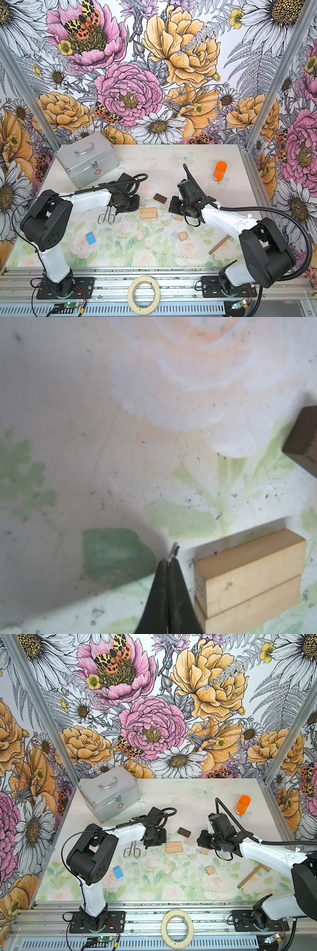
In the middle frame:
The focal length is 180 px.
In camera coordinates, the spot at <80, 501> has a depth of 83 millimeters.
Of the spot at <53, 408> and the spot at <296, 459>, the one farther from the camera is the spot at <296, 459>.
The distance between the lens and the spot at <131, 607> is 103 millimeters.
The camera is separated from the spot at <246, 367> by 89 millimeters.
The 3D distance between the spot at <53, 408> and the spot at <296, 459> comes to 134 millimeters.
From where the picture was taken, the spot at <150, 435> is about 84 millimeters away.
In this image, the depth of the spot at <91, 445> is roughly 78 millimeters.
